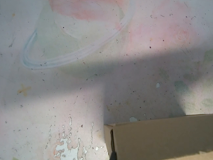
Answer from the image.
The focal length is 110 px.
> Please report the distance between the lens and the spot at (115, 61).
25.9 centimeters
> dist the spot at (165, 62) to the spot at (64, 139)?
28.5 centimeters
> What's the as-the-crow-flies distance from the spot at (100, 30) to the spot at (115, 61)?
7.5 centimeters
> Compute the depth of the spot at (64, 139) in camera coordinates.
22.6 centimeters
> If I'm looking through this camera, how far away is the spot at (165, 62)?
26.8 centimeters
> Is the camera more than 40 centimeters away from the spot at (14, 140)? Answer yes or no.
no
